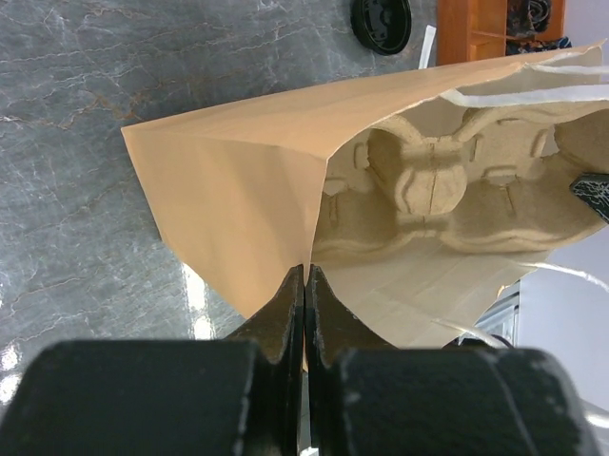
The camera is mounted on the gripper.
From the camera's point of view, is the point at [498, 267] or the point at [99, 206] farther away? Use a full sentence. Of the point at [99, 206] and the point at [498, 267], the one with the larger depth is the point at [99, 206].
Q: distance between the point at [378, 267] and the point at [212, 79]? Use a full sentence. The 3D distance between the point at [378, 267] and the point at [212, 79] comes to 25.3 centimetres.
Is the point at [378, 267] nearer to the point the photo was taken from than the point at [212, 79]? yes
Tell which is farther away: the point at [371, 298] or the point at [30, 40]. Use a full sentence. In this photo, of the point at [371, 298] and the point at [30, 40], the more distant one is the point at [30, 40].
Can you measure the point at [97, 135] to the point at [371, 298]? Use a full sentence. The direct distance between the point at [97, 135] and the point at [371, 298] works out to 26.9 centimetres.
